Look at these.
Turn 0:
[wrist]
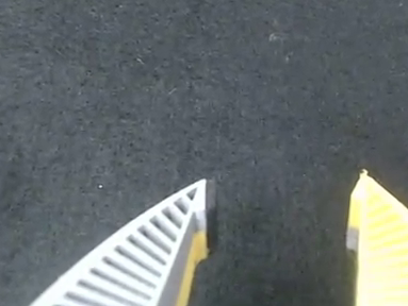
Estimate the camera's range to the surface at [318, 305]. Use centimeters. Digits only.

17.4

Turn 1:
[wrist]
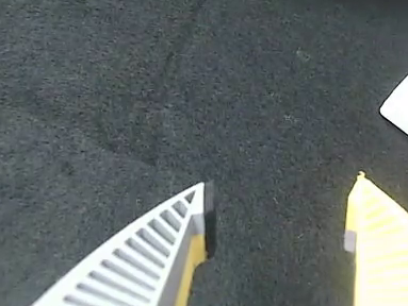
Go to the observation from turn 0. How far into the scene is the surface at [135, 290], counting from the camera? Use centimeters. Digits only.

9.4

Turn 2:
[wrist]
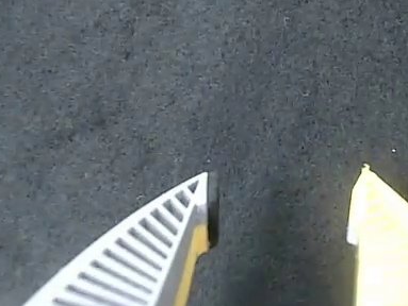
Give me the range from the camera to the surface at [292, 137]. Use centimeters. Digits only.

15.5

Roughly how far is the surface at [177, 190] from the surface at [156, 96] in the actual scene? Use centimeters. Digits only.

5.1

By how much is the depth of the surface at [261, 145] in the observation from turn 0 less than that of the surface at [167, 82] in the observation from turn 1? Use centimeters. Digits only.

4.8

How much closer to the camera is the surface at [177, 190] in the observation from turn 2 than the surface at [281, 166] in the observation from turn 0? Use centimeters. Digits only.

7.1

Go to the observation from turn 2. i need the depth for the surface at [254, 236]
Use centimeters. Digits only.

15.0

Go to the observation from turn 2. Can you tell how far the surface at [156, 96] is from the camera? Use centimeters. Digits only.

16.1

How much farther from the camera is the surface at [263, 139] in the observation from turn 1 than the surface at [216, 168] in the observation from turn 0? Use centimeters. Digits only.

4.7

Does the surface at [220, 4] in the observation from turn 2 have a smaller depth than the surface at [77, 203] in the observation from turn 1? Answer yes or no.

yes

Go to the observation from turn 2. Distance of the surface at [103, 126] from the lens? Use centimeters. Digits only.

16.0

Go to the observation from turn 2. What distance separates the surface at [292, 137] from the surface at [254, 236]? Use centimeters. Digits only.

3.3

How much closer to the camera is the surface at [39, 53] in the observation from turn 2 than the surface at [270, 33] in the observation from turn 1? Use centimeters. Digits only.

10.9

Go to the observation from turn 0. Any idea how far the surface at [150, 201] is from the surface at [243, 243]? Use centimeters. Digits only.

3.6

